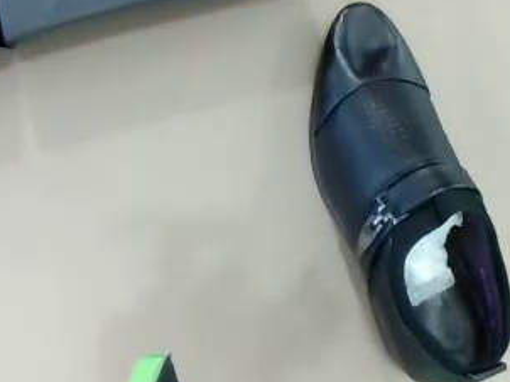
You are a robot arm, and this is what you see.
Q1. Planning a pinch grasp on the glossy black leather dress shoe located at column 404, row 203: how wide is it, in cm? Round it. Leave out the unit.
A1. 9

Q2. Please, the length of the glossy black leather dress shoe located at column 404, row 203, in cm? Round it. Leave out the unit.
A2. 26

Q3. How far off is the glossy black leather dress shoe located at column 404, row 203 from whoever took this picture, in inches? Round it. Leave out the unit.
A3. 15

